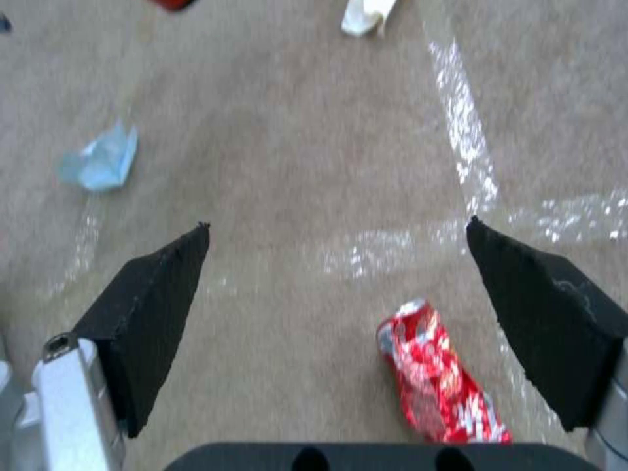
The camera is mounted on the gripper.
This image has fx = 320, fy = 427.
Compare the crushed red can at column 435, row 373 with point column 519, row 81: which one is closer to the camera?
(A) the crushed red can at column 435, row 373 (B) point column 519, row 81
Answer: (A)
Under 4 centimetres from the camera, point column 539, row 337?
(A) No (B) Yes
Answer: (A)
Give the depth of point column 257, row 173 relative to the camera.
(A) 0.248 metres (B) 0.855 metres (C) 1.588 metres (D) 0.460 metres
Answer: (D)
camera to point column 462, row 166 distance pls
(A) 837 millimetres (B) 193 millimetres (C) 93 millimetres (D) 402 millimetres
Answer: (D)
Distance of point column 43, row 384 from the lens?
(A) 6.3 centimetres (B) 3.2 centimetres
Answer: (A)
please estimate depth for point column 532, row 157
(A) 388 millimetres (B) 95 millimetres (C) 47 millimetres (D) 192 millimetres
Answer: (A)
